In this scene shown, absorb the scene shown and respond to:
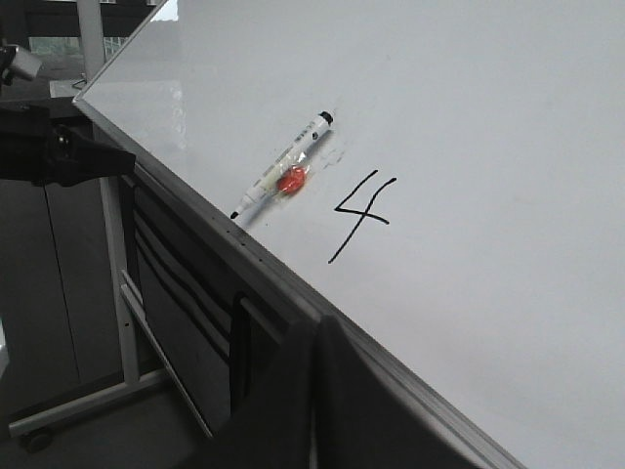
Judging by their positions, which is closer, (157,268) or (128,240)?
(157,268)

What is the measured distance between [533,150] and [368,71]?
197 mm

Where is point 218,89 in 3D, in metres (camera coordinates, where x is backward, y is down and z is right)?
(-0.619, -0.174, -0.126)

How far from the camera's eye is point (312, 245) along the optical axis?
1.280 ft

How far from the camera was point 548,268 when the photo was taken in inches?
11.08

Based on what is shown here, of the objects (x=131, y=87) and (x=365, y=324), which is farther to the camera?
(x=131, y=87)

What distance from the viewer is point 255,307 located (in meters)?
0.43

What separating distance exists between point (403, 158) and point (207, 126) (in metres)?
0.29

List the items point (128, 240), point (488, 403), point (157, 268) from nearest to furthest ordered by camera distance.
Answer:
point (488, 403) < point (157, 268) < point (128, 240)

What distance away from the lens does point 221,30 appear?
70.0cm

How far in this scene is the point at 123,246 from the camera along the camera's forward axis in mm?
1046

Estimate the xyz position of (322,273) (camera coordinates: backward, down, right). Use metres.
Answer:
(-0.370, 0.038, 0.005)

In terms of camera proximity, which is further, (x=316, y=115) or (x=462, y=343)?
(x=316, y=115)

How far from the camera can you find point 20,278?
996 millimetres

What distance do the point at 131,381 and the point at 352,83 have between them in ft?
3.31

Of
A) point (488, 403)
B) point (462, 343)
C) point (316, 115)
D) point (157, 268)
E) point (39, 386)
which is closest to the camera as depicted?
point (488, 403)

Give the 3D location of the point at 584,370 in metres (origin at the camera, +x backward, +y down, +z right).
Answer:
(-0.245, 0.074, 0.136)

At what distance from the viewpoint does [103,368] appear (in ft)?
3.81

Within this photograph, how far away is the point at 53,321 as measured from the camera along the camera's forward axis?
3.475ft

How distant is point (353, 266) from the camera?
35.8cm

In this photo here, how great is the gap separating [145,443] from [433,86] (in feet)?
3.51

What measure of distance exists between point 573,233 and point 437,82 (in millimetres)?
184

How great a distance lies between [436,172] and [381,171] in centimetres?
4.8
